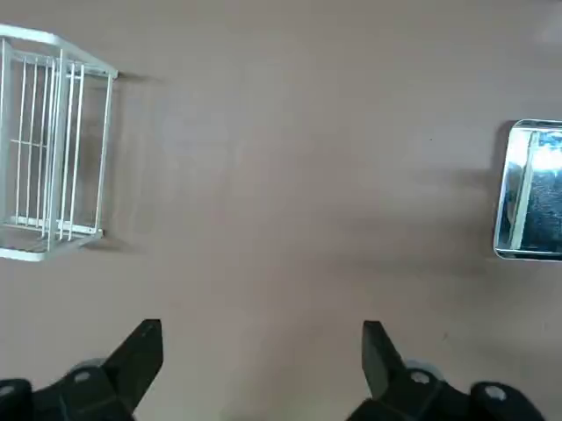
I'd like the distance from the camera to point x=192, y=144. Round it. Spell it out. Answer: sixty-four centimetres
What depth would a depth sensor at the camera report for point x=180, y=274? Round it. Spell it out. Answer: sixty-seven centimetres
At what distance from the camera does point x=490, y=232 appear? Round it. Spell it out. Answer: sixty-six centimetres
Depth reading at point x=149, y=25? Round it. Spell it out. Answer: sixty-one centimetres
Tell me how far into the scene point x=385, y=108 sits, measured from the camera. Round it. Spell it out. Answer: sixty-three centimetres
